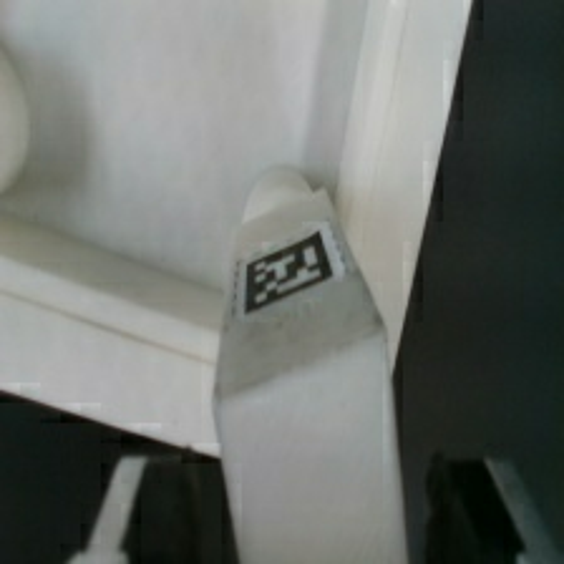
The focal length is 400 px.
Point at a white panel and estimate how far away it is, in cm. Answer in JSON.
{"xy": [152, 152], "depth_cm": 15.3}
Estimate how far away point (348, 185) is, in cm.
14.4
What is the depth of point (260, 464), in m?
0.069
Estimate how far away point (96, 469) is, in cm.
17.8
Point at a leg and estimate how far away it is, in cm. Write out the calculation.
Position in the image: (298, 353)
Endpoints: (216, 377), (389, 361)
Apparent size = √((389 − 216)² + (377 − 361)²) = 174 px
Physical size ≈ 3.1 cm
Distance from the camera = focal length × physical size / apparent size = 400 × 3.1 / 174 = 7.1 cm
